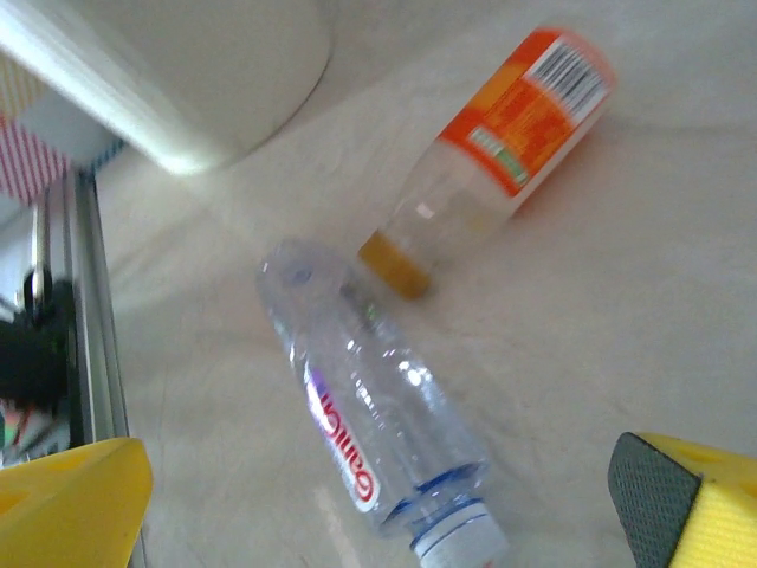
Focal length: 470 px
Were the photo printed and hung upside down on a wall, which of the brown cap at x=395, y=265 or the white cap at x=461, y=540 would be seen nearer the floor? The brown cap.
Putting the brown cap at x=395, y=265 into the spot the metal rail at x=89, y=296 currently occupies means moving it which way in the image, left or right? Left.
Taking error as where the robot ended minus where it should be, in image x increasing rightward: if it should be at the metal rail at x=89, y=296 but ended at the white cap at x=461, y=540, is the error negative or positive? Positive.
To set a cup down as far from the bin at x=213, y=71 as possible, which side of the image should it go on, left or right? Right.
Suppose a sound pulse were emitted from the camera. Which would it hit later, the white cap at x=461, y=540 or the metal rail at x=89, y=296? The metal rail.
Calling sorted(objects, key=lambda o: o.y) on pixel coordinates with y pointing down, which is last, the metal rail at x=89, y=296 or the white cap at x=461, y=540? The white cap.
